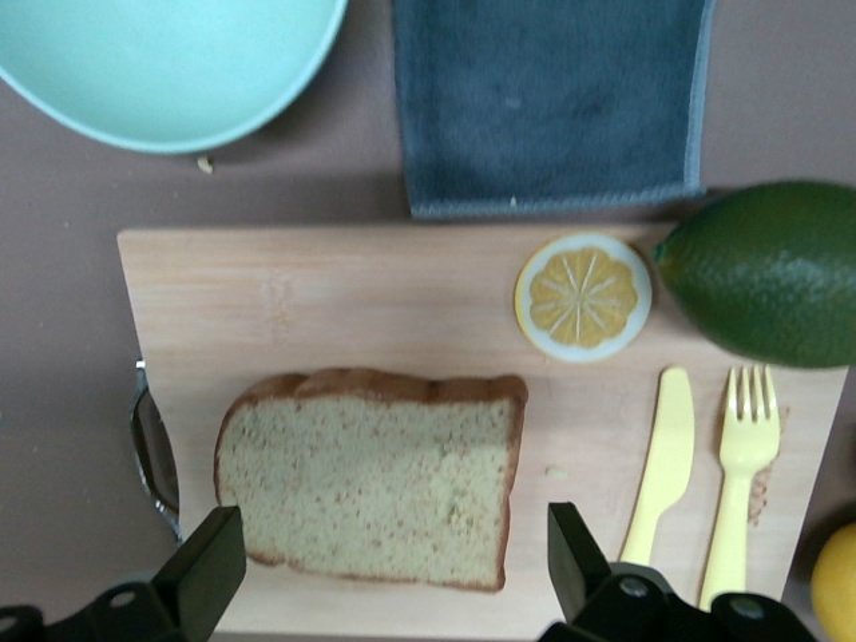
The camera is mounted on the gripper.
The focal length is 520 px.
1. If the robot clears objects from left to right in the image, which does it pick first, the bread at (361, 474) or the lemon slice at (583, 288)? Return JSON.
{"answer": "the bread"}
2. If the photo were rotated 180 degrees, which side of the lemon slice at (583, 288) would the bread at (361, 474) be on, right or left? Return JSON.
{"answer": "right"}
